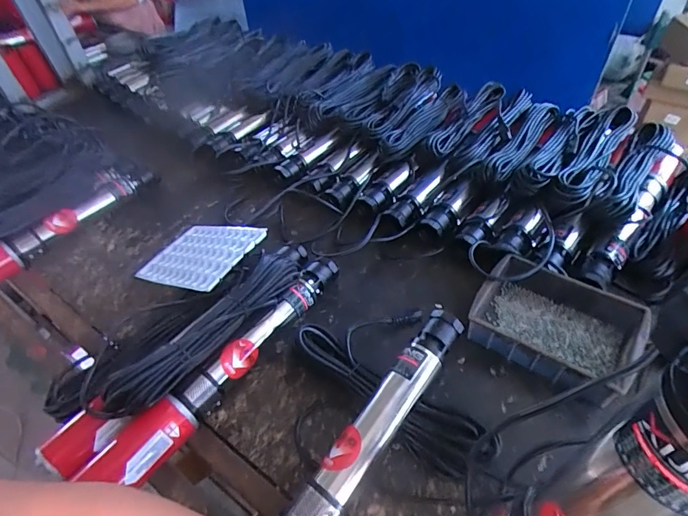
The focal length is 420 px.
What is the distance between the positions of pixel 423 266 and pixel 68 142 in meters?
1.063

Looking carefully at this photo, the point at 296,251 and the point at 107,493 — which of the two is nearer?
the point at 107,493

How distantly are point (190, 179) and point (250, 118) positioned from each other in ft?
0.804

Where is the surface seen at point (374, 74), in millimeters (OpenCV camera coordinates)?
(93, -563, 1292)

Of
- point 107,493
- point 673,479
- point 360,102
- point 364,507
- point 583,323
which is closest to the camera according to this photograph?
point 673,479

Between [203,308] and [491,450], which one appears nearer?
[491,450]

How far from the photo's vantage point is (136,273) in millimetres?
898

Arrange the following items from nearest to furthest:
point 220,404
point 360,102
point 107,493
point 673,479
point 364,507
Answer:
1. point 673,479
2. point 107,493
3. point 364,507
4. point 220,404
5. point 360,102

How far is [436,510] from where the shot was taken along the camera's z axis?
577 millimetres

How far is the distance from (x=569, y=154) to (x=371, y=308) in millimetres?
587

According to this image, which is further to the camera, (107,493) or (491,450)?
(491,450)

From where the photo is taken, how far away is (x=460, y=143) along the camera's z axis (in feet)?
3.463

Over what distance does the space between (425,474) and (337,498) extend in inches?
6.02

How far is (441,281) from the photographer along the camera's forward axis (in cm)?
84.8

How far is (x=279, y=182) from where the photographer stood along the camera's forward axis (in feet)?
3.527

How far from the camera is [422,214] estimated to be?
3.033 feet

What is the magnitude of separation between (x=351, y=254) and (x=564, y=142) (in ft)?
1.896

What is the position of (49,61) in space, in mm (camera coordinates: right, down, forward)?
(-1084, -722, 1553)

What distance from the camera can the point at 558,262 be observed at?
789 millimetres

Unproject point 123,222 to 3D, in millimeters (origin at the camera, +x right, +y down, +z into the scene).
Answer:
(-551, -88, 1055)

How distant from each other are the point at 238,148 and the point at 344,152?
0.276 m

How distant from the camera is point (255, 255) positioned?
80.1 centimetres

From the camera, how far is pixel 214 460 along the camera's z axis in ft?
2.102
